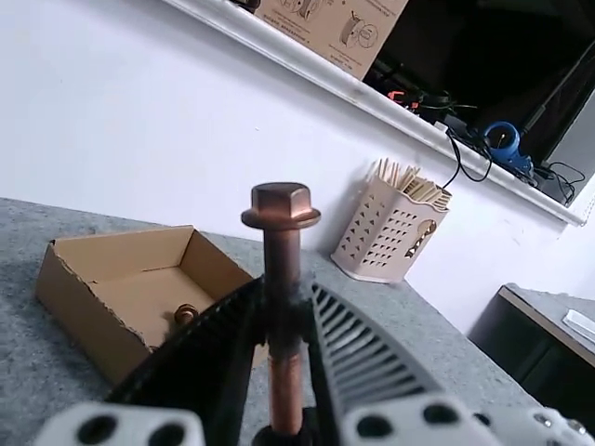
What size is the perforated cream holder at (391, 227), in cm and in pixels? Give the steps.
True size: about 15.0 cm
Edges: (365, 280), (408, 196)
Apparent size = sqrt((408 - 365)^2 + (280 - 196)^2) = 94 px
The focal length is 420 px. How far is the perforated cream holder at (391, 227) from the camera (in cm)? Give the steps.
Distance = focal length * true size / apparent size = 420 * 15.0 / 94 = 67.0 cm
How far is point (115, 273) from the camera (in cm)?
38.1
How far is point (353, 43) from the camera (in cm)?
53.7
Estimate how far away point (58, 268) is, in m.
0.303
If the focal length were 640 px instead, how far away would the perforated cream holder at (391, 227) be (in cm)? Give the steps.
Distance = focal length * true size / apparent size = 640 * 15.0 / 94 = 102.1 cm
